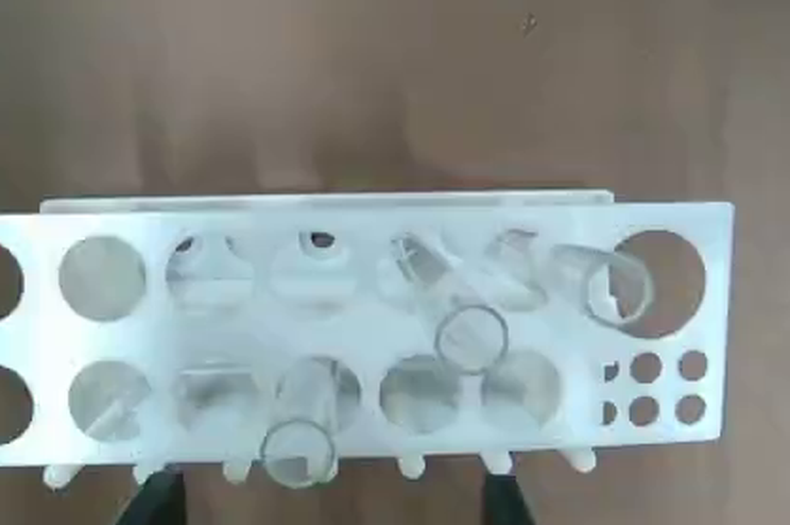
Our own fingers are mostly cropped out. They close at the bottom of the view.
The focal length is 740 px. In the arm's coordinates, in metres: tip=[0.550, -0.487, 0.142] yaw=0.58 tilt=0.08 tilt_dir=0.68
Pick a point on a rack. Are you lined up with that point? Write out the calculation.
Rack: pixel (314, 333)
Going straight down, the gripper lands at: (336, 449)
Gap right in the image ≈ -0.006 m
Gap up in the image ≈ 0.028 m
Image right, in the arm's axes = (cos(yaw), sin(yaw)) = (cos(0.58), sin(0.58)) = (0.836, 0.548)
Image up, in the arm's axes = (-sin(yaw), cos(yaw)) = (-0.548, 0.836)
Move = gap right × image right + gap up × image up = -0.006 × (0.836, 0.548) + 0.028 × (-0.548, 0.836) = (-0.020, 0.020) m
Target = tip + move = (0.550, -0.487) + (-0.020, 0.020) = (0.530, -0.467) m
Length of the move = √((-0.020)² + 0.020²) = 0.028 m
Lined up (within 0.02 m)? 0.028 ≥ 0.02, so no
